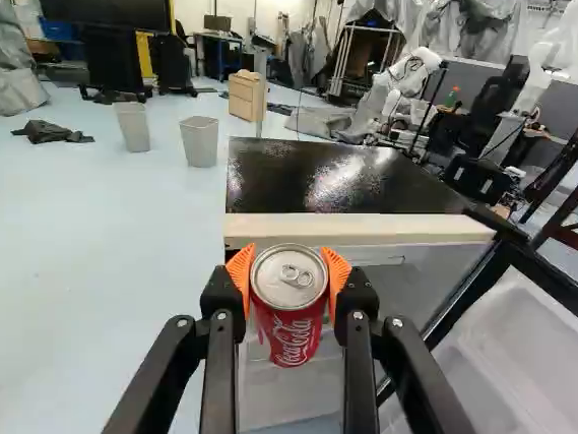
1. Find the distance between the red soda can seen at (291, 323) and the camera.
0.17 m
2. How far back from pixel (214, 339) is pixel (293, 112) along the optical axis?
4.24 m
3. please estimate depth for pixel (495, 119)
2.04 m
